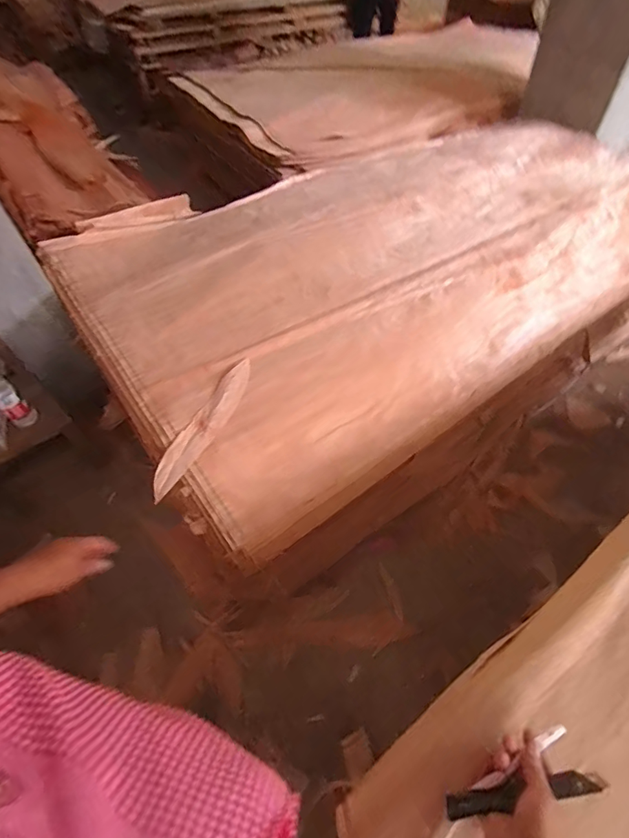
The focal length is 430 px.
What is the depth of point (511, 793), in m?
0.41
